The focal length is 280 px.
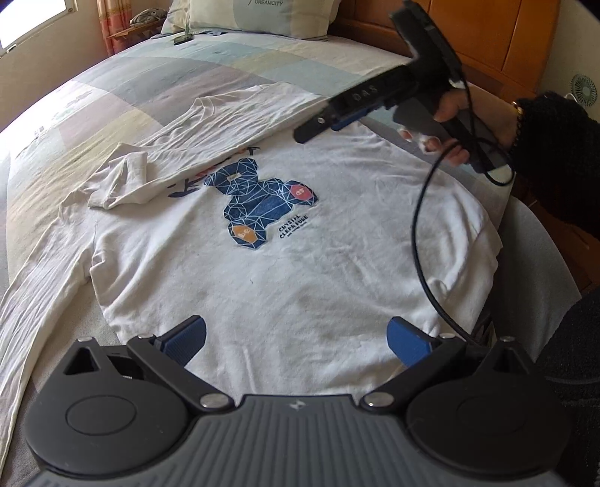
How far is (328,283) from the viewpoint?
24.1 cm

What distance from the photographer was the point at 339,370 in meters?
0.201

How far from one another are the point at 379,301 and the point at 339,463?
20.5 cm

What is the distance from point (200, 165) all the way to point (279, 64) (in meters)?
0.410

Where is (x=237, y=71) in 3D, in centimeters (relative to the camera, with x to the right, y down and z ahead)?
(-13.5, -40.8, 52.4)

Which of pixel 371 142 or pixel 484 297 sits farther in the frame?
pixel 371 142

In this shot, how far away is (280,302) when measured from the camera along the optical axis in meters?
0.231

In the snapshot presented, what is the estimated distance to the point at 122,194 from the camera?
305 mm

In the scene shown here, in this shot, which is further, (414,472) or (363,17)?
(363,17)

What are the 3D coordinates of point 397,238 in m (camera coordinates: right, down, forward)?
(0.102, -0.015, 0.272)

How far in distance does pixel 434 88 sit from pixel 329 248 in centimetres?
18.3

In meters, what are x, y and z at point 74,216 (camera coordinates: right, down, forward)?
(-0.302, -0.049, 0.288)

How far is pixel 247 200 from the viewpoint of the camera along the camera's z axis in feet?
0.984

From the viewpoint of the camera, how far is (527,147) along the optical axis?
0.623 feet

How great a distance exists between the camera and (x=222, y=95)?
1.423 feet

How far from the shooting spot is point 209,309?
229mm

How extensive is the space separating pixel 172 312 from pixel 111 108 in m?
0.553

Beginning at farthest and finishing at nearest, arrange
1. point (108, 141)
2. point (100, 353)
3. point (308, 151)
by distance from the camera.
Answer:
point (108, 141) → point (308, 151) → point (100, 353)

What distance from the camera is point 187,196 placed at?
0.987 feet

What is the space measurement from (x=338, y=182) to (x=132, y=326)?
264 mm

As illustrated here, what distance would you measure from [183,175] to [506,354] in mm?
342

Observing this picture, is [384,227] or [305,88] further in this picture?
[305,88]

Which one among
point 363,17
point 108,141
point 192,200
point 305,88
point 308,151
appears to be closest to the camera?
point 192,200
